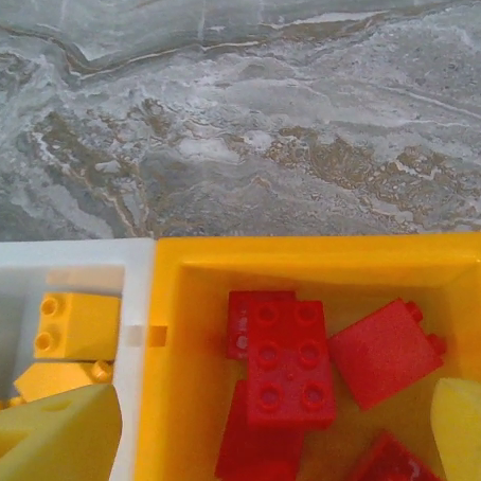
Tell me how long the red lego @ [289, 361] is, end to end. ~4.9 cm.
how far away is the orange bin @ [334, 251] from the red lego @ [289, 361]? ~4.8 cm.
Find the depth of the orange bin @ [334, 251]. ~13.8 cm.
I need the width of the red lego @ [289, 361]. ~3.1 cm.
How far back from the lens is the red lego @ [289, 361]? ~15.6 cm.
